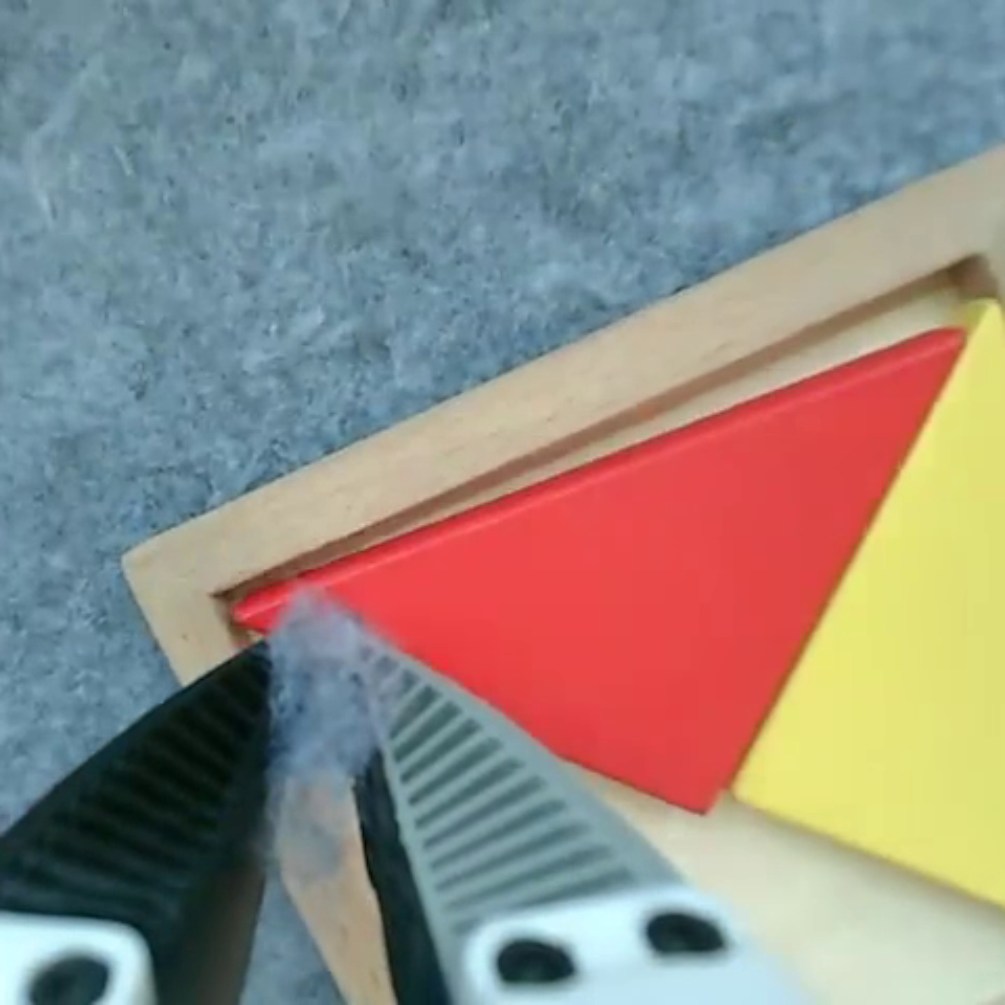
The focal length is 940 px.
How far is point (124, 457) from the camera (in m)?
0.129
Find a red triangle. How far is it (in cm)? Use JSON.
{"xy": [631, 601], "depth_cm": 11.9}
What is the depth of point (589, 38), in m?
0.115
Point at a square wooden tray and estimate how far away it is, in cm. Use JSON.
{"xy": [874, 932], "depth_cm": 13.3}
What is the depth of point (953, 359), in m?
0.110
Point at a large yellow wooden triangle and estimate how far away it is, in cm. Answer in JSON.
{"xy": [892, 748], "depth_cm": 12.0}
